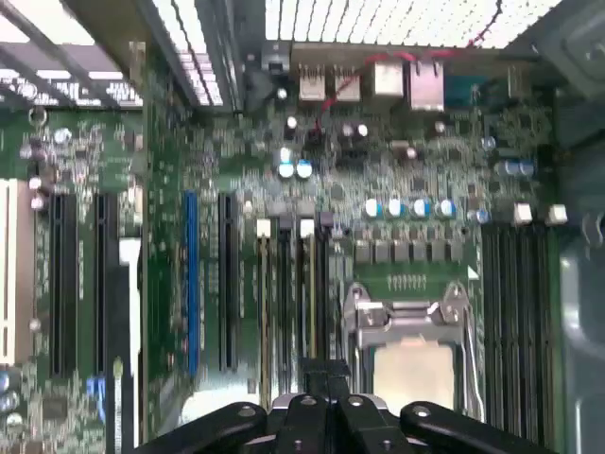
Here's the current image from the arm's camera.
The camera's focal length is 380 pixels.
[request] I'd like the distance from the camera to the socket at 411,331.
[reply] around 19.7 cm
[request] Q: distance between the spot at pixel 245,218 and the socket at 411,331?
[reply] around 10.6 cm
[request] Find the depth of the spot at pixel 150,402.
[reply] around 12.5 cm
[request] Say the depth of the spot at pixel 18,318.
[reply] around 17.3 cm
[request] distance from camera to the spot at pixel 596,178?
[reply] around 18.9 cm
[request] Is it more than 40 cm from the camera to the spot at pixel 245,218? True or false?
[reply] false
[request] Depth to the spot at pixel 181,79, please.
[reply] around 15.6 cm
